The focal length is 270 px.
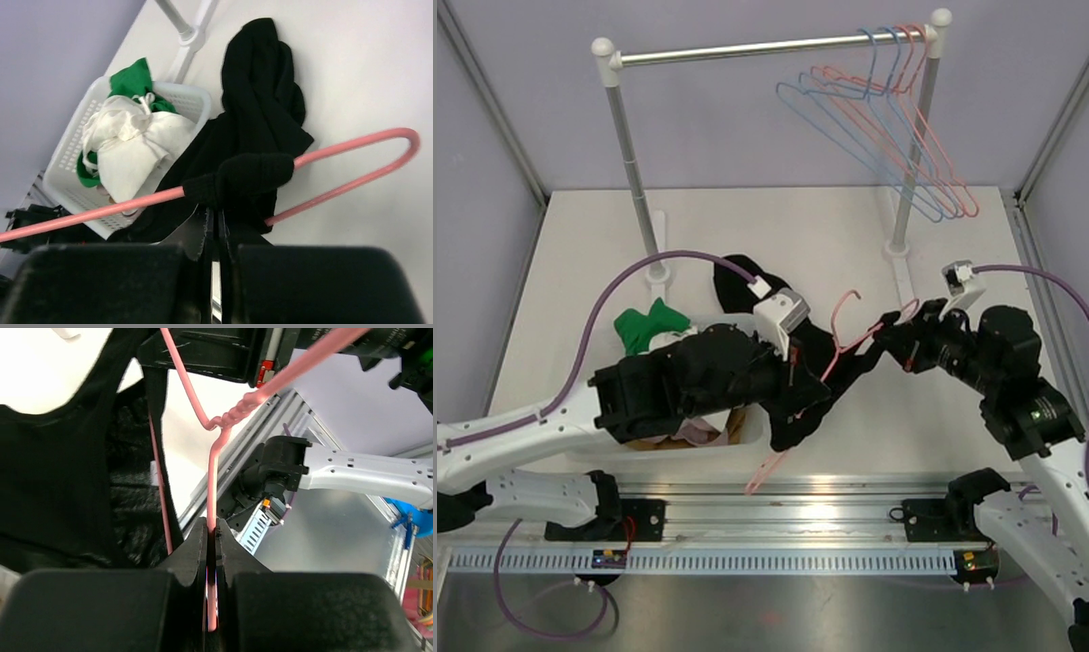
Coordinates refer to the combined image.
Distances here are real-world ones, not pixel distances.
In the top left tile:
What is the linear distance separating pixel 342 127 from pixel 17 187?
839mm

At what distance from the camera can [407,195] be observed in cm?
31.7

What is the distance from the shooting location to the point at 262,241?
8.2 centimetres

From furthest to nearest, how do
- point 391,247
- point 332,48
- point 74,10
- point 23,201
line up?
point 23,201, point 74,10, point 332,48, point 391,247

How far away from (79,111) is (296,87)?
0.455 m

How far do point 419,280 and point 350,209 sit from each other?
0.102 m

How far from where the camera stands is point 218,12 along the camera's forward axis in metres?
0.608

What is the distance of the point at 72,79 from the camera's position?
0.758m

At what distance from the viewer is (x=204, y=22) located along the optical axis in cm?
60.4

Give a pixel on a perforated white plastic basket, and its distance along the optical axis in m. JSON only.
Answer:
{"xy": [74, 145], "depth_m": 0.569}

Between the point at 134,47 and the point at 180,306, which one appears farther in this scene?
the point at 134,47

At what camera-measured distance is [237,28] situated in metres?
0.560

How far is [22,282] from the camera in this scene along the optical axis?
3.1 cm

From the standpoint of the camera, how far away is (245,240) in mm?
83

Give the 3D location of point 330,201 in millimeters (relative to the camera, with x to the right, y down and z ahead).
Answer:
(150, 50, 357)

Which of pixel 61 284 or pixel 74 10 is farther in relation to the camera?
pixel 74 10

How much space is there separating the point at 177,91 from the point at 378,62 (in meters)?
0.309

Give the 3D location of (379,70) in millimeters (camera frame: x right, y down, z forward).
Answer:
(234, -137, 382)
